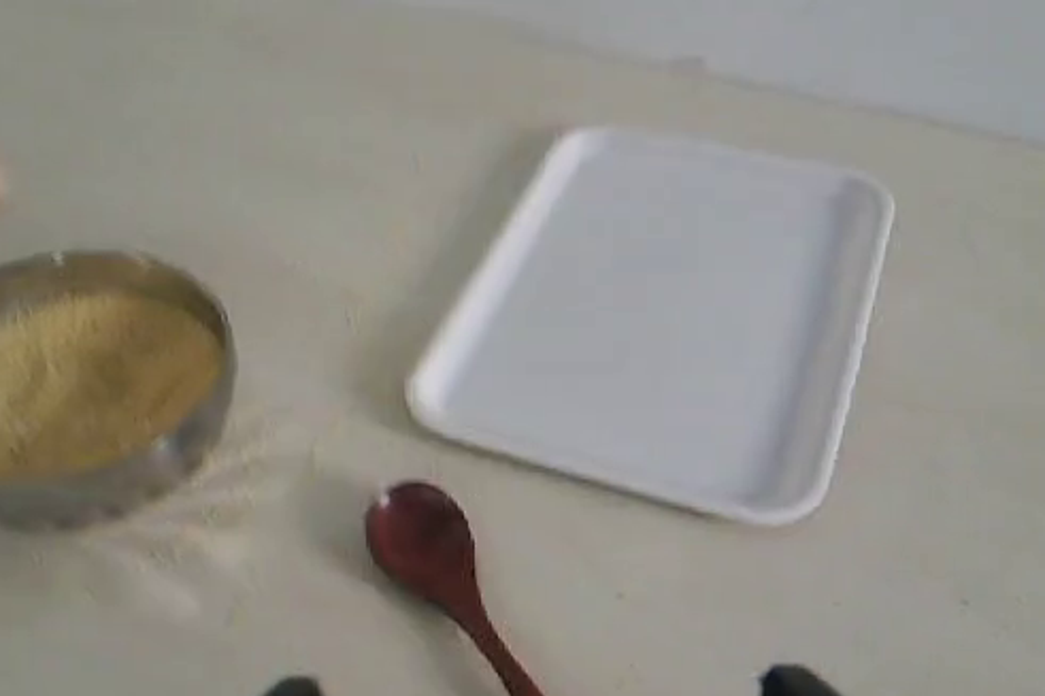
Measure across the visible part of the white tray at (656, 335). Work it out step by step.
Actual size ≈ 19.2 cm
Edges: (482, 267), (857, 361)
Apparent size = √((857 − 482)² + (361 − 267)²) = 387 px
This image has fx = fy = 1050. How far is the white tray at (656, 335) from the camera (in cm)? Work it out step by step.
Distance = focal length × actual size ÷ apparent size = 1050 × 19.2 ÷ 387 = 52.1 cm
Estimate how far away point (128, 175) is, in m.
0.60
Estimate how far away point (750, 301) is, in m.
0.54
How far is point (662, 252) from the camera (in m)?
0.56
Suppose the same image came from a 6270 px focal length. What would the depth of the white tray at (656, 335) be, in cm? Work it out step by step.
Distance = focal length × actual size ÷ apparent size = 6270 × 19.2 ÷ 387 = 311.1 cm
